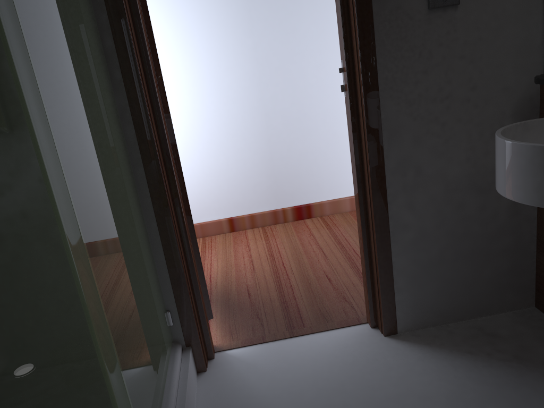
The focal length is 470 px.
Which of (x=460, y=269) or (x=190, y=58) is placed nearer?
(x=460, y=269)

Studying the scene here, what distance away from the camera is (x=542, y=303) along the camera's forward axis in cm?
195

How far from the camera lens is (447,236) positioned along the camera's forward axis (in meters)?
1.87

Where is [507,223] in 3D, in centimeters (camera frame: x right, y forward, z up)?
(94, 188, -8)

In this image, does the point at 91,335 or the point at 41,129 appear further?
the point at 91,335

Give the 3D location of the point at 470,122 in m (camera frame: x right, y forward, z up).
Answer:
(0.74, 1.75, 0.30)

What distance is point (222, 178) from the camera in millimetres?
3321

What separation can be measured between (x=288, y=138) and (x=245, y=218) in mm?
649

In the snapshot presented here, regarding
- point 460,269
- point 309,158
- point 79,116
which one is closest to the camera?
point 79,116

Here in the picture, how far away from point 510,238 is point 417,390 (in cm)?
73

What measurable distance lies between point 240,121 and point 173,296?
1689 millimetres

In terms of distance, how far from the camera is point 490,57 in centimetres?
168

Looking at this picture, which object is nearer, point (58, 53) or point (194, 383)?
point (58, 53)

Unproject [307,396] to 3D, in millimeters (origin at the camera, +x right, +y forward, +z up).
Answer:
(127, 1699, -695)

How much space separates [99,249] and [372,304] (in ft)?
4.12

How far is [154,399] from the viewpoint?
1.41m

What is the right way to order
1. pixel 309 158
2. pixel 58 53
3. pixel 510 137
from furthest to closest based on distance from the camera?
pixel 309 158, pixel 510 137, pixel 58 53

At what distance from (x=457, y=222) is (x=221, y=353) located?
112 centimetres

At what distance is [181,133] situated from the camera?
320 cm

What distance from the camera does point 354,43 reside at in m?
1.66

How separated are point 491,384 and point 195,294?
3.71ft

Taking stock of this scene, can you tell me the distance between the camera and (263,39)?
3.09 metres

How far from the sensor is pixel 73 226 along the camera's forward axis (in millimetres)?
935
